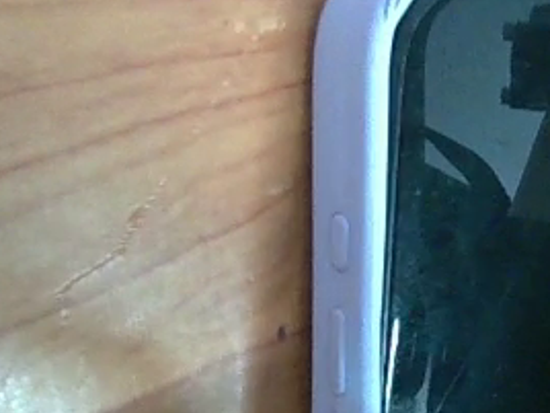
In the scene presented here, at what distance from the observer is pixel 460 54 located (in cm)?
9.7

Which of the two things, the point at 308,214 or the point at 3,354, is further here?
the point at 308,214

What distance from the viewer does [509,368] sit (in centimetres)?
11.3

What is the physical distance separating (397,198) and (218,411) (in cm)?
3.5

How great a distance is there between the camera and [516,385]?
0.114 metres

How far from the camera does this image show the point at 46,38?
80 millimetres

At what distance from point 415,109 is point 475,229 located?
19mm

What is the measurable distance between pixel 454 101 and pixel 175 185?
3.5cm

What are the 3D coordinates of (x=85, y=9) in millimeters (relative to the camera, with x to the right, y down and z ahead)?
(-17, -18, 83)

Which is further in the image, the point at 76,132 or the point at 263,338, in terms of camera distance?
the point at 263,338

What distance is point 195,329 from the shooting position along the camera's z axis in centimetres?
9.6

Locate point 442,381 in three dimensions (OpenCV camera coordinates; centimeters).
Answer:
(2.2, 2.3, 10.5)

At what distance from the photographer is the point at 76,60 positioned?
0.083 m

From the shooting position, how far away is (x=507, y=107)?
103 mm

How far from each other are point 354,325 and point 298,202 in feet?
0.057

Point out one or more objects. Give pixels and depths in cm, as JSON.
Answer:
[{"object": "phone", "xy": [512, 333], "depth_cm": 11.1}]

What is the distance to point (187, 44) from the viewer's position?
91mm

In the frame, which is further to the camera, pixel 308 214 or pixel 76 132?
pixel 308 214
